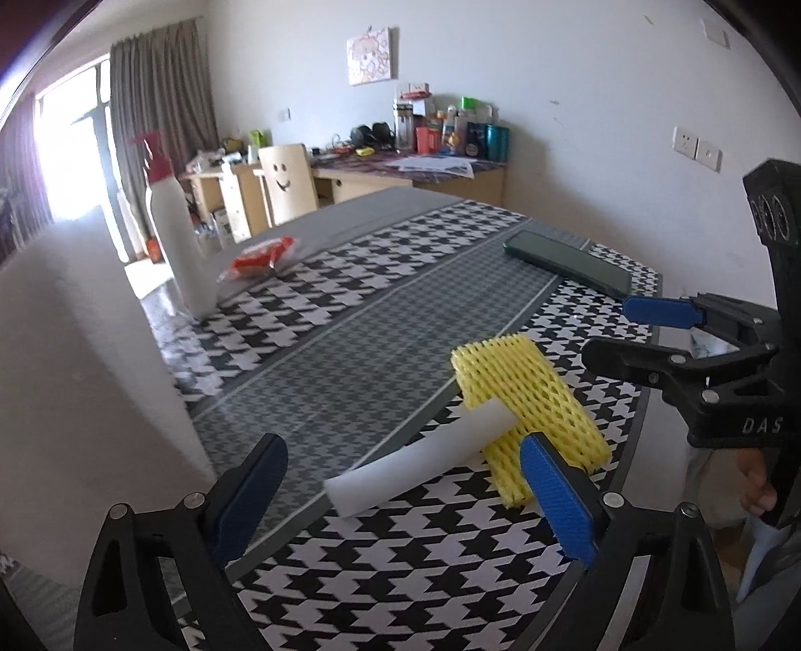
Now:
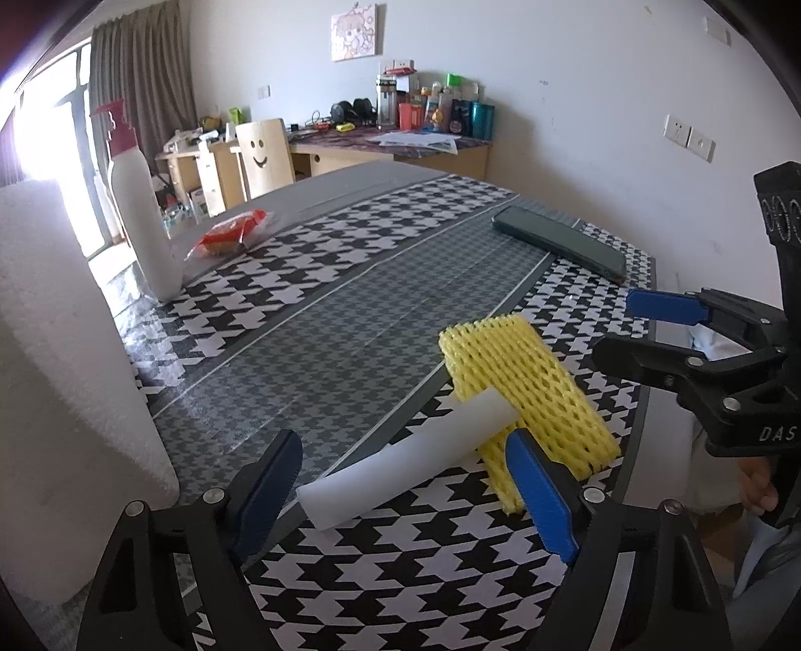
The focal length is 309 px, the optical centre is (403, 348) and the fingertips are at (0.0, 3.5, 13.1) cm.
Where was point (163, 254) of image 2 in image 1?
[200, 276]
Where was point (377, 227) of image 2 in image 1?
[397, 254]
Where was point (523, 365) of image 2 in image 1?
[525, 378]
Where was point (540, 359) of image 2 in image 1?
[541, 373]
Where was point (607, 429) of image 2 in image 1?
[601, 435]
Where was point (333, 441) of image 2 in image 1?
[356, 443]
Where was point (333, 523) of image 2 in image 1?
[354, 512]
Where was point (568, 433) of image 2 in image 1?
[564, 438]
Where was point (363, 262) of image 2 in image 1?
[384, 287]
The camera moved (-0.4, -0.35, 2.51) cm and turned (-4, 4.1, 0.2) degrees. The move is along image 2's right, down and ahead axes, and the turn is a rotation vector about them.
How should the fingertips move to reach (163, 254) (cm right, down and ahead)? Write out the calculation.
Same point in image 1: (200, 276)
Lens distortion: too large to triangulate
Depth by eye ≈ 19.8 cm
Right of the camera ≈ -20.6 cm
Down from the camera ≈ -8.1 cm
From the fingertips = (right, down, depth) - fingertips = (-20.6, -8.1, 19.8) - (0.0, 3.5, 13.1) = (-20.6, -11.6, 6.7) cm
Would the fingertips close on that exact spot? no
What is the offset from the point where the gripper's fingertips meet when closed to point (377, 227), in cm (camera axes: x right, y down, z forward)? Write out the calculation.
Same point in image 1: (397, 254)
Lens distortion: small
Corrected for the turn = (397, 254) rotated by (4, -4.1, -0.2) degrees = (374, 229)
Shift in x = 374 - 377 = -3 px, too small to triangulate
Depth by eye ≈ 30.7 cm
Right of the camera ≈ -2.7 cm
Down from the camera ≈ -12.8 cm
From the fingertips = (right, down, depth) - fingertips = (-2.7, -12.8, 30.7) - (0.0, 3.5, 13.1) = (-2.7, -16.3, 17.6) cm
Would the fingertips close on that exact spot? no
